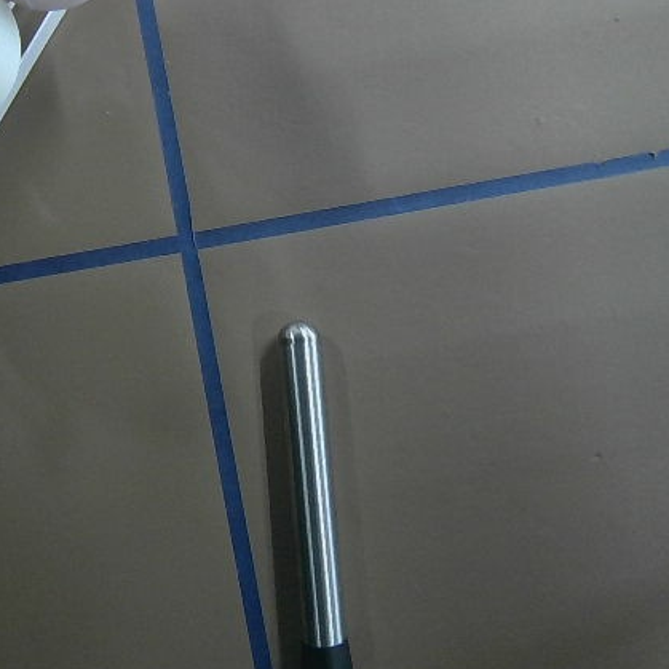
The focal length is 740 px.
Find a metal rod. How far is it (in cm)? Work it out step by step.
Location: (315, 503)
Endpoints: (300, 322), (326, 647)
Span in pixels = √((326 − 300)² + (647 − 322)²) = 326 px
True span ≈ 17.4 cm
Depth = focal length × true span ÷ span in pixels = 740 × 17.4 ÷ 326 = 39.5 cm
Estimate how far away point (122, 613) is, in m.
0.417
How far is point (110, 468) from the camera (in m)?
0.416
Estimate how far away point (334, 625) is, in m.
0.398
